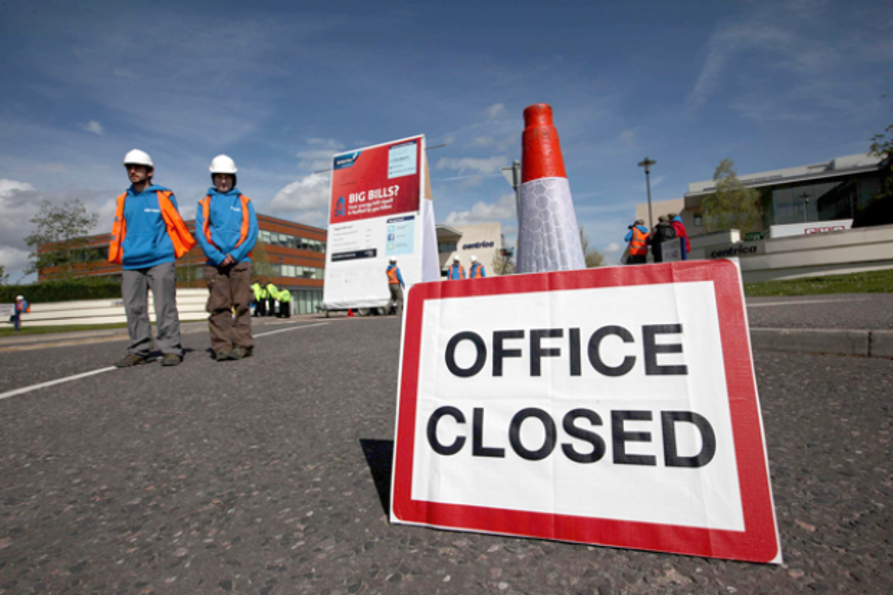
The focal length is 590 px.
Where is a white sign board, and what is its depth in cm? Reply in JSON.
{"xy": [588, 411], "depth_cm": 134.0}
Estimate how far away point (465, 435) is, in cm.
140.1
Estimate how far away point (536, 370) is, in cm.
139.4
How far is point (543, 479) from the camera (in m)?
1.321
